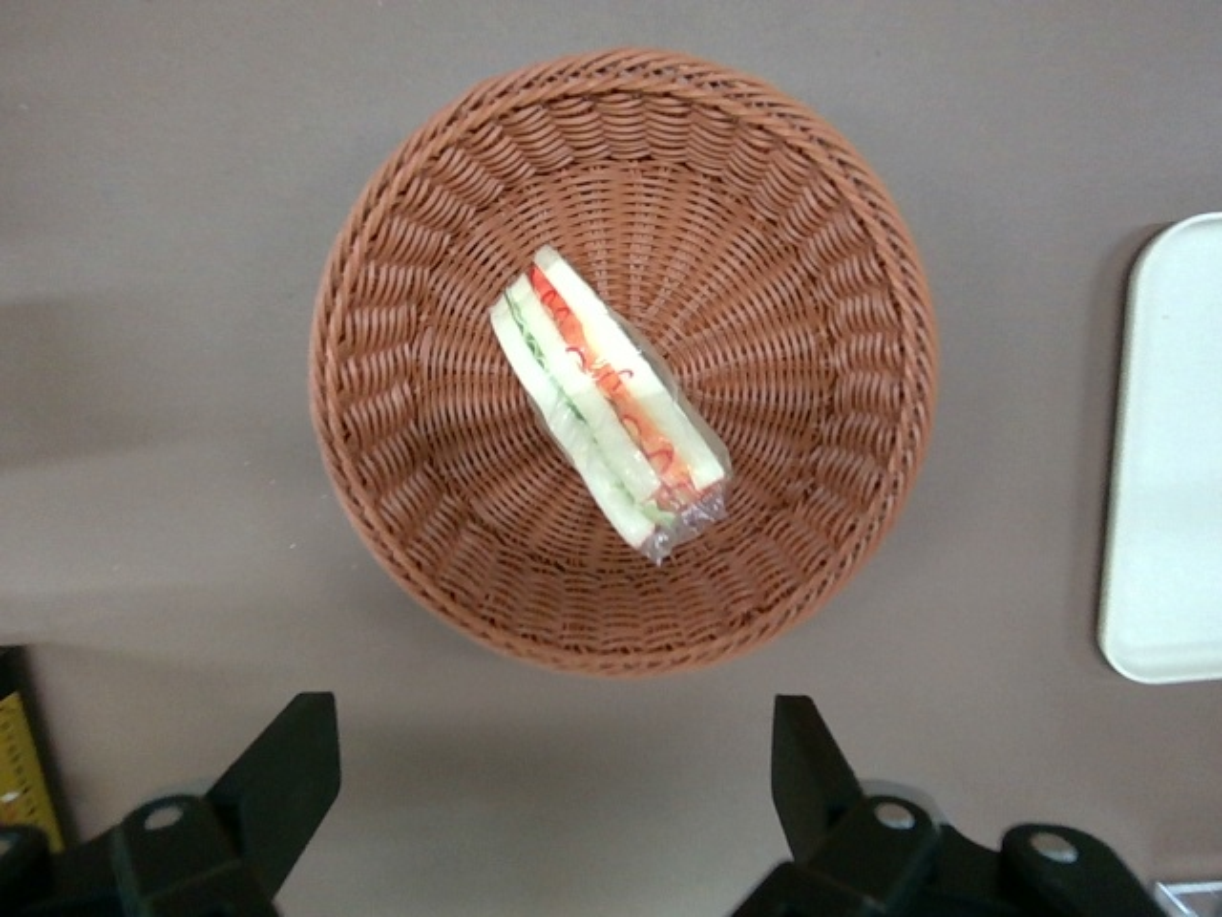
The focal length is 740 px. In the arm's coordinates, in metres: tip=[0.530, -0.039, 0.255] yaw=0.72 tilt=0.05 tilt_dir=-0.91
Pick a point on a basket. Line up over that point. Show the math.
Basket: at (711, 205)
Spot straight below the gripper: (593, 461)
Error right in the image ≈ 0.062 m
Error up in the image ≈ 0.133 m
Image right, in the arm's axes = (cos(yaw), sin(yaw)) = (cos(0.72), sin(0.72)) = (0.752, 0.659)
Image up, in the arm's axes = (-sin(yaw), cos(yaw)) = (-0.659, 0.752)
Move = error right × image right + error up × image up = 0.062 × (0.752, 0.659) + 0.133 × (-0.659, 0.752) = (-0.041, 0.141) m
Target = tip + move = (0.530, -0.039) + (-0.041, 0.141) = (0.489, 0.102) m
Length of the move = √((-0.041)² + 0.141²) = 0.147 m
Lined up to begin with (within 0.02 m)? 0.147 ≥ 0.02, so no
